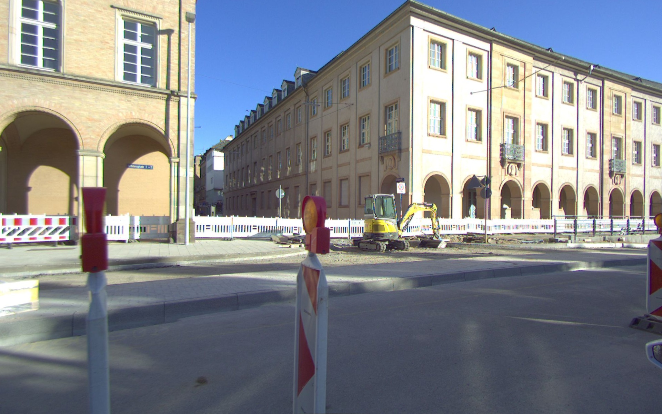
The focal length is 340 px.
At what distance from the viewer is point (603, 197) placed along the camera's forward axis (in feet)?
98.1

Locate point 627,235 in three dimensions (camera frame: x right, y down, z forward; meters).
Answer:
(19.60, 1.64, 22.65)

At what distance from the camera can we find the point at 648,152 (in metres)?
33.9

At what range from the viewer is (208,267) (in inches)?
370

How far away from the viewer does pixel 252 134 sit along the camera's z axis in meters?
48.6

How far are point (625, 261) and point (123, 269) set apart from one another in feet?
50.4

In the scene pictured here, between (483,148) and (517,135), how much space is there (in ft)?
12.0

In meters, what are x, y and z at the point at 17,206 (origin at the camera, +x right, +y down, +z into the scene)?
(-13.15, -0.13, 14.12)

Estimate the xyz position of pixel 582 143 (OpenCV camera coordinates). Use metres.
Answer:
(21.06, -5.37, 28.76)

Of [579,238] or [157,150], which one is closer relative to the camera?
[157,150]

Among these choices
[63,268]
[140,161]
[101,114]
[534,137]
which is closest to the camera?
[63,268]

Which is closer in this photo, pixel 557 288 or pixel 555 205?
pixel 557 288

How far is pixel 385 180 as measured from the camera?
22.7 meters

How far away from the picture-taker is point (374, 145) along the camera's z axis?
23.0 metres

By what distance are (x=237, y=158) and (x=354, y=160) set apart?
36279mm

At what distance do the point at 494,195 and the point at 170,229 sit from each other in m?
20.5

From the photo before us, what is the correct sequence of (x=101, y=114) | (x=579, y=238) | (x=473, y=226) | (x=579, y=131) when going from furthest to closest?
(x=579, y=131)
(x=473, y=226)
(x=579, y=238)
(x=101, y=114)

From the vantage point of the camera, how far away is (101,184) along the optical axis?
15462 millimetres

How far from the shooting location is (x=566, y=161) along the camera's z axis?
91.1 ft

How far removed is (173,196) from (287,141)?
937 inches

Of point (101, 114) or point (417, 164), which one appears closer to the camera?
point (101, 114)

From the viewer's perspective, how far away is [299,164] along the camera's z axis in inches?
1319

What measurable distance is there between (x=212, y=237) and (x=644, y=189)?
40170 mm
